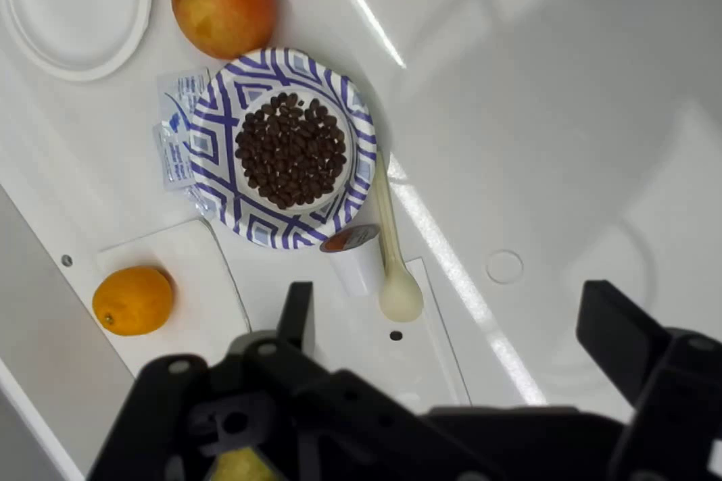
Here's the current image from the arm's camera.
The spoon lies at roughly 41.0 cm from the camera.
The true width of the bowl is 15.3 cm.
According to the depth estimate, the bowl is 37.7 cm from the camera.
